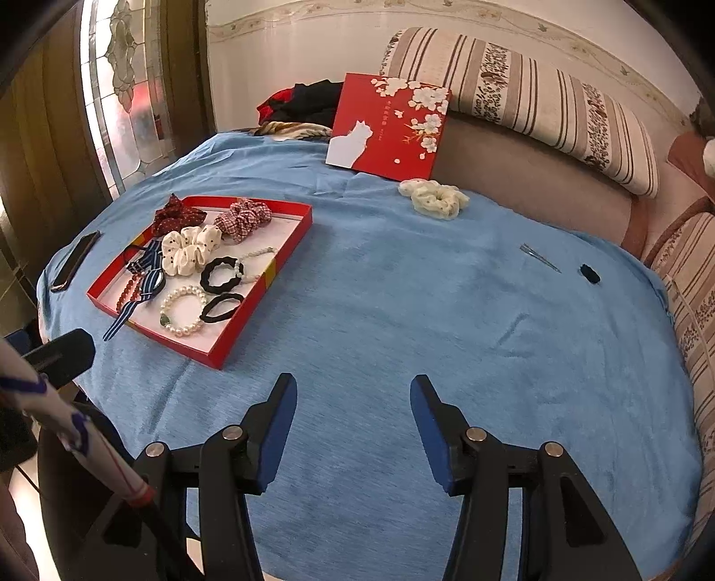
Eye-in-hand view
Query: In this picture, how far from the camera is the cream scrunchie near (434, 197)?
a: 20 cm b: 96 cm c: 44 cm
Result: c
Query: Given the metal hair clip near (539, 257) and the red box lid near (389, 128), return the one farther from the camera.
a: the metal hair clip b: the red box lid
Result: b
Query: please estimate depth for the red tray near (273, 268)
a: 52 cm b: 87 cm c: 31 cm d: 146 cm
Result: c
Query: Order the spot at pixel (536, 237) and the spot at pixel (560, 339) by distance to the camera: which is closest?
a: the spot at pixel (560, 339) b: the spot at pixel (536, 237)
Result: a
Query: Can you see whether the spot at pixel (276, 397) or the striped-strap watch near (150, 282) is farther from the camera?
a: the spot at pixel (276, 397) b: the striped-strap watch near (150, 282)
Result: b
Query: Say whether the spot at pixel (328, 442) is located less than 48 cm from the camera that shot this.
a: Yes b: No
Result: a
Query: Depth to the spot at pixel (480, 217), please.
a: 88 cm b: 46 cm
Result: b
